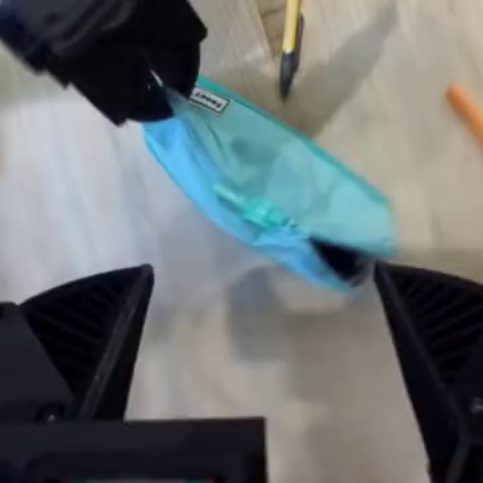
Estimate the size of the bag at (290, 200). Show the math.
Actual size ≈ 18.2 cm
Endpoints: (163, 121), (383, 257)
Apparent size = √((383 − 163)² + (257 − 121)²) = 259 px
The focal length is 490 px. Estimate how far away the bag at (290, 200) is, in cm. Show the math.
Distance from the camera = focal length × actual size ÷ apparent size = 490 × 18.2 ÷ 259 = 34.4 cm
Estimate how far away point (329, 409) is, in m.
0.408
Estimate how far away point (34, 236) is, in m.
0.451
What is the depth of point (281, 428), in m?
0.415
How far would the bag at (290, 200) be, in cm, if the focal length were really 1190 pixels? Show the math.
Distance from the camera = focal length × actual size ÷ apparent size = 1190 × 18.2 ÷ 259 = 83.6 cm
